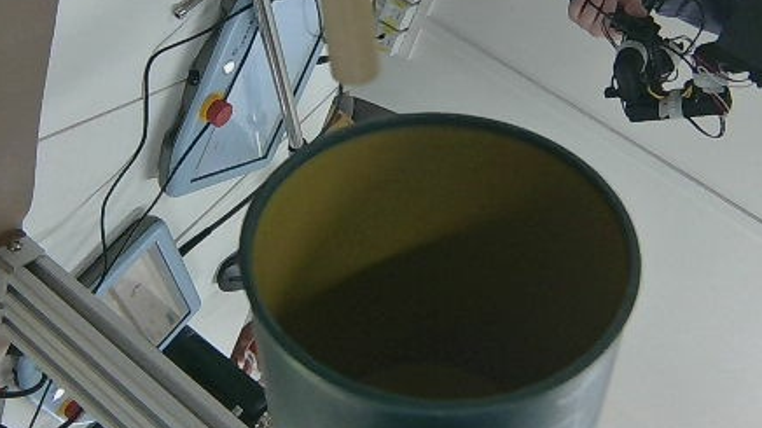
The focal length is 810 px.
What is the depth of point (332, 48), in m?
0.147
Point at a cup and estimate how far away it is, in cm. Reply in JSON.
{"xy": [443, 261], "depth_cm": 20.6}
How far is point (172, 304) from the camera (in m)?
1.084
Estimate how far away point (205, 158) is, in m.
0.926
